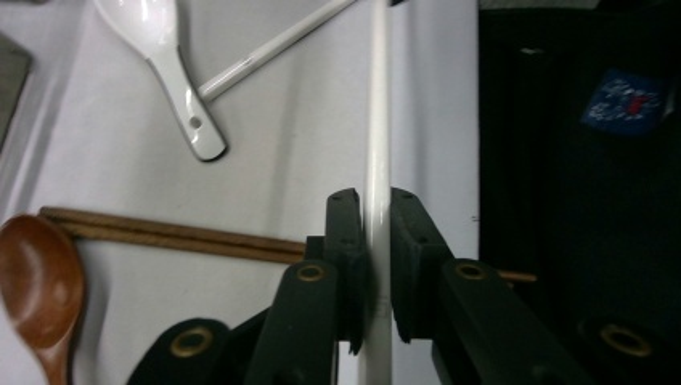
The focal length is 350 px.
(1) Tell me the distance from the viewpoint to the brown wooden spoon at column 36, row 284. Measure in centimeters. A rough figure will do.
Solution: 16
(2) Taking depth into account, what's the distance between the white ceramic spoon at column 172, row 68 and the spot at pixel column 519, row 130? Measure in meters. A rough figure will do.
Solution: 0.22
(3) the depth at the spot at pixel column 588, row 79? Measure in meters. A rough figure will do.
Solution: 0.23
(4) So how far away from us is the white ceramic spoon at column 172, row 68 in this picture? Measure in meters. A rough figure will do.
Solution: 0.19
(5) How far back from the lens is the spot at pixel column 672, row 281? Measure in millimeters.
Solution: 177
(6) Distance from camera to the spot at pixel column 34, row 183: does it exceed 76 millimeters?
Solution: yes
